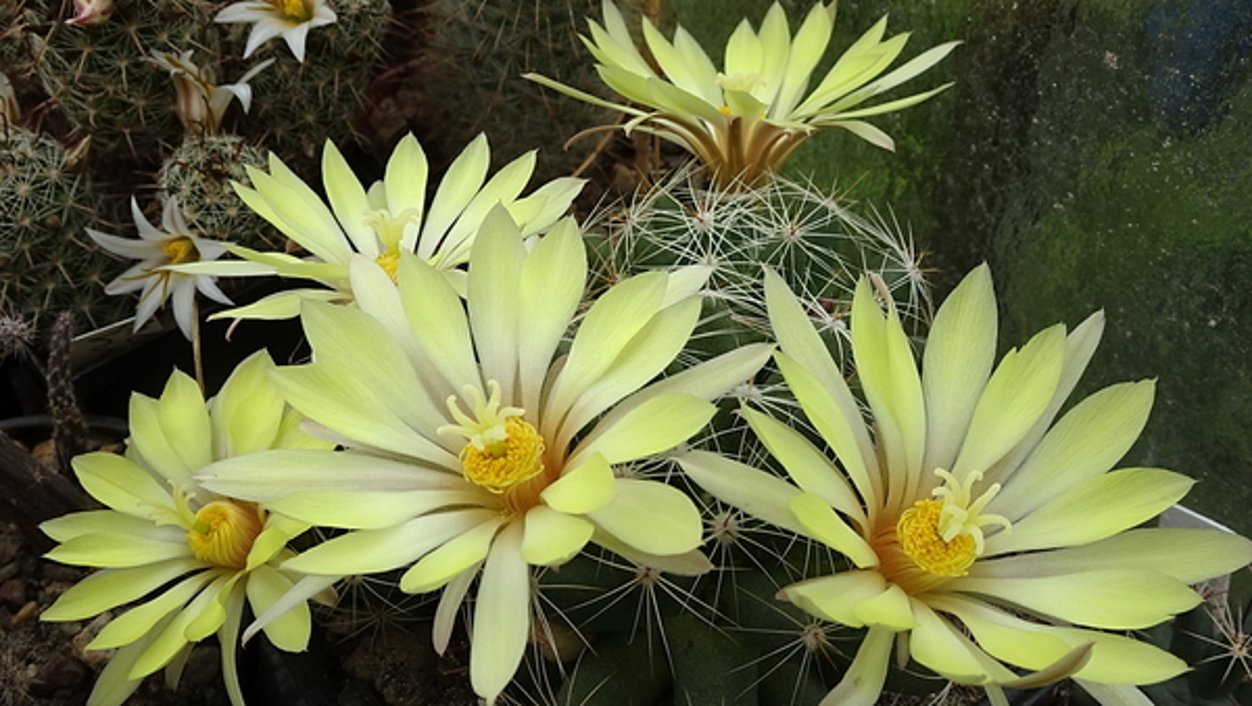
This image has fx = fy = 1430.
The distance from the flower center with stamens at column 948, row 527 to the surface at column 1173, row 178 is ten centimetres.
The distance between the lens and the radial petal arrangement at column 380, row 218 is twenty centimetres.
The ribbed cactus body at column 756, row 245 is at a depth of twenty centimetres.
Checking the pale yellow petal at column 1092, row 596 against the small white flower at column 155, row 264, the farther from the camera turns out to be the small white flower.
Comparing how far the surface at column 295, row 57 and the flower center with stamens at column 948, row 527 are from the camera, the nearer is the flower center with stamens at column 948, row 527.
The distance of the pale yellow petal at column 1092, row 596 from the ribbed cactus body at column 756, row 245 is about seven centimetres.
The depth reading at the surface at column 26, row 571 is twenty-three centimetres.
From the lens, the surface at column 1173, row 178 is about twenty-two centimetres away.
